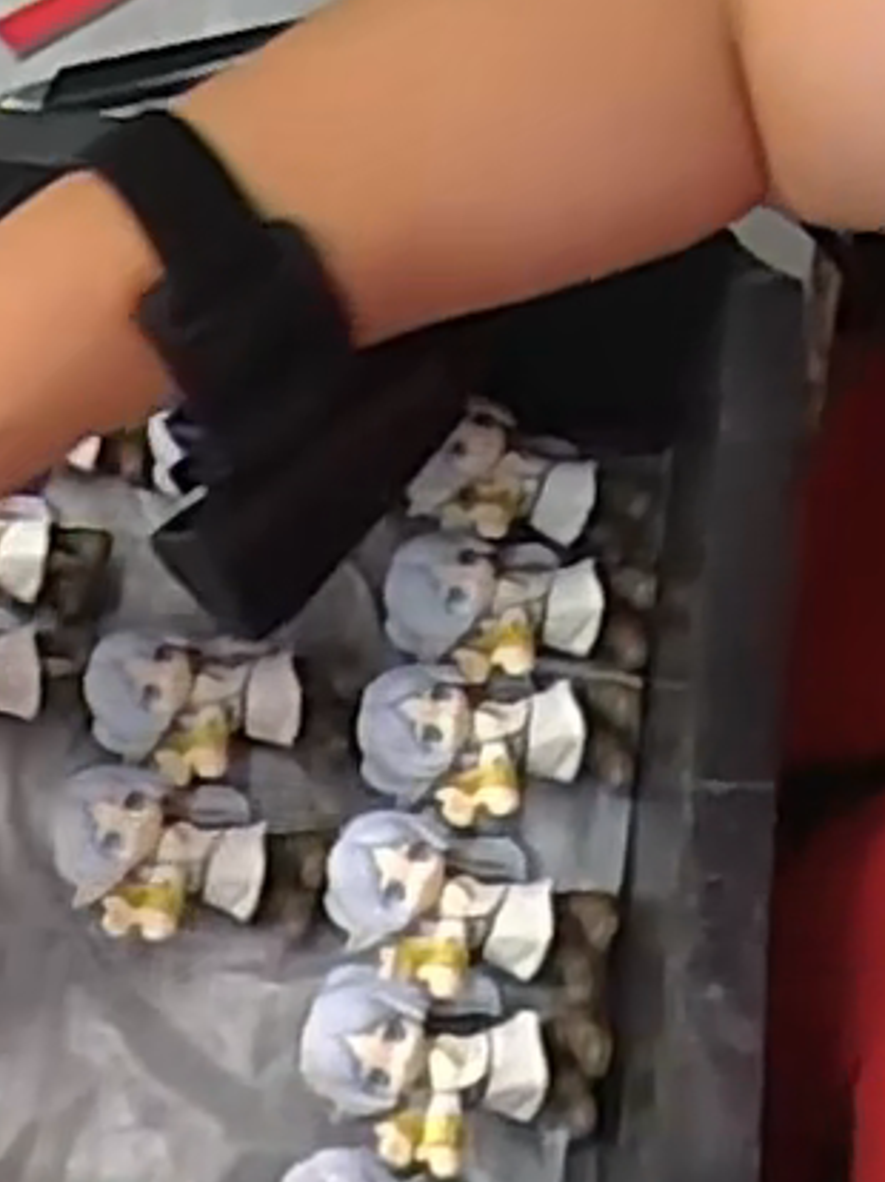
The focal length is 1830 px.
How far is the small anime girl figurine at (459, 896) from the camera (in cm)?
41.3
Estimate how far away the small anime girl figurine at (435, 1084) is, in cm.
39.4
